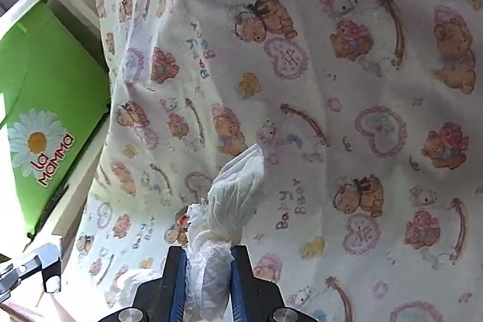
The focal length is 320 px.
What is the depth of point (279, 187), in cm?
23.9
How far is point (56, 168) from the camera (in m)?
0.51
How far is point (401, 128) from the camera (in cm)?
16.5
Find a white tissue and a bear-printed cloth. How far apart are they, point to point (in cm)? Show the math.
White tissue: at (217, 220), depth ≈ 12.9 cm
Bear-printed cloth: at (394, 9), depth ≈ 12.2 cm
Gap in the image plane ≈ 13.5 cm
Depth gap = 12.9 − 12.2 = 0.7 cm
Total distance = √(gap in the image plane² + depth gap²) = √(13.5² + 0.7²) = 13.5 cm
